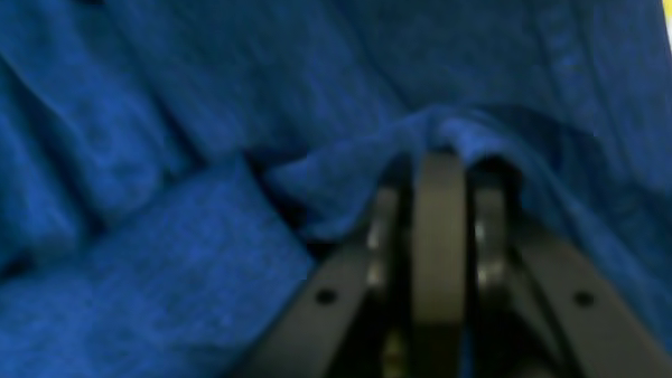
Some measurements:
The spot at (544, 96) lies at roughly 11.2cm from the camera.
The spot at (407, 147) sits 12.3cm from the camera.
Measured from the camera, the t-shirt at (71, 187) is 16.7cm away.
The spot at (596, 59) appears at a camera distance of 10.7cm.
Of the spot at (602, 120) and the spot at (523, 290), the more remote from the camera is the spot at (602, 120).
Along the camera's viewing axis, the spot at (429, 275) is 9.1cm out.
